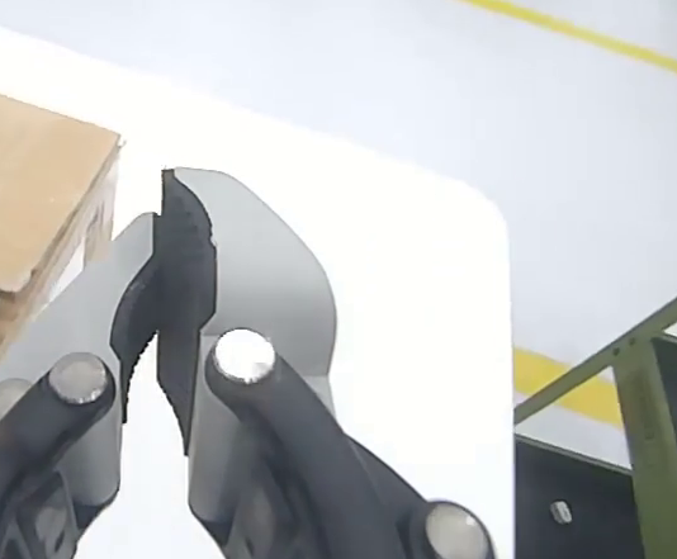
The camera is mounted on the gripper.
### From the camera, how far is the point at column 578, row 204?
1.71 m

### Of the point at column 609, row 470 and the point at column 331, row 96, which one is farther from the camera?
the point at column 331, row 96

### Please report the distance between the lens and the point at column 599, row 422.
1.31 m

### Tell me how far into the scene the point at column 443, row 474 sits, measured from the camera.
0.44 m

### From where this photo was taken, how far away is the point at column 29, row 271?
0.23 m

### How far is the point at column 515, row 62 from where the picture was taken?
2.02 m

